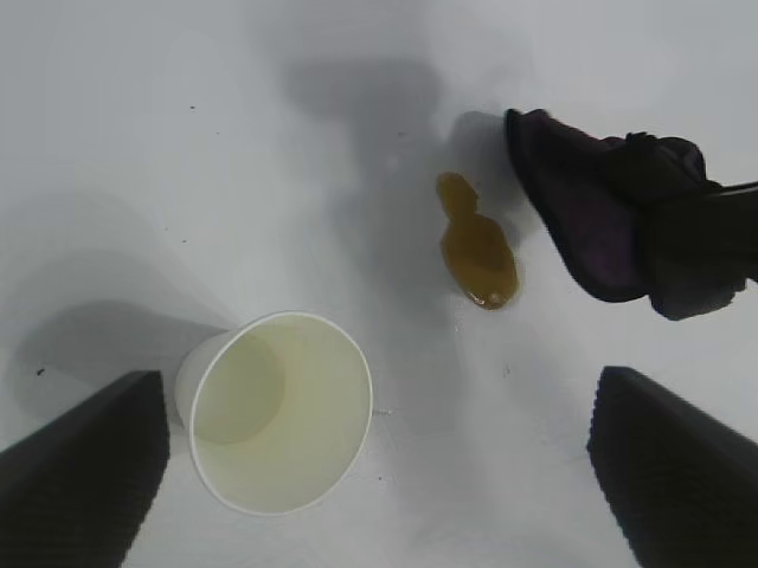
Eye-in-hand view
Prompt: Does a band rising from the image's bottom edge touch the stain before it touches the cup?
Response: No.

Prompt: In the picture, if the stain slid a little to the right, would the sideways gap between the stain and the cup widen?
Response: Yes.

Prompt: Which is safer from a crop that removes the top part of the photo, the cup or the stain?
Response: The cup.

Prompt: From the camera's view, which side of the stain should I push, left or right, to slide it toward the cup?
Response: Right.

